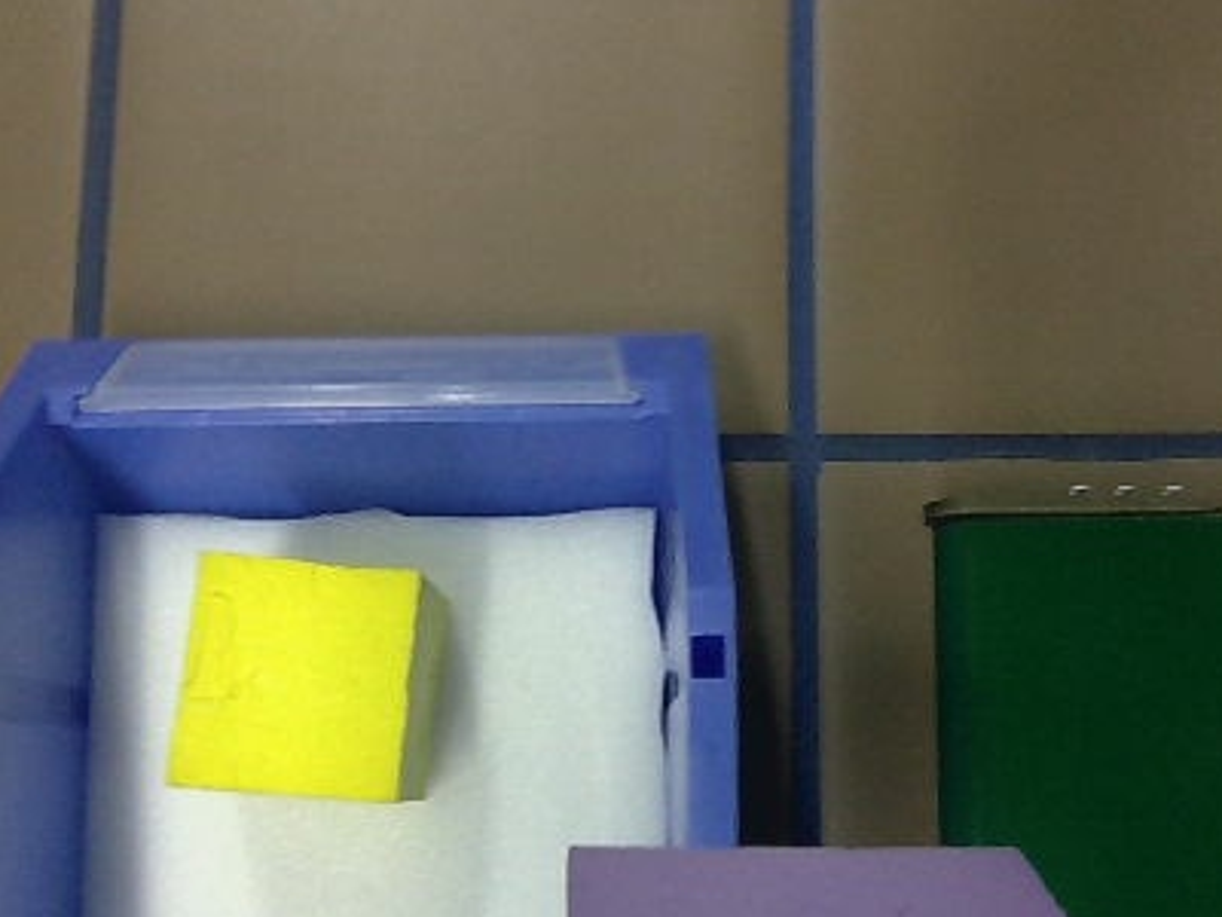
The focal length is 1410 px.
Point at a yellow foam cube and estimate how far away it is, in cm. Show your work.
Pixel: (310, 658)
Endpoints: (298, 793), (318, 568)
Size in pixels = √((318 - 298)² + (793 - 568)²) = 226 px
Actual size ≈ 5.8 cm
Distance = focal length · actual size / size in pixels = 1410 · 5.8 / 226 = 36.2 cm
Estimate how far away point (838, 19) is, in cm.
49.0
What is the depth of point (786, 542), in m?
0.469
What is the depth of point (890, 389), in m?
0.477
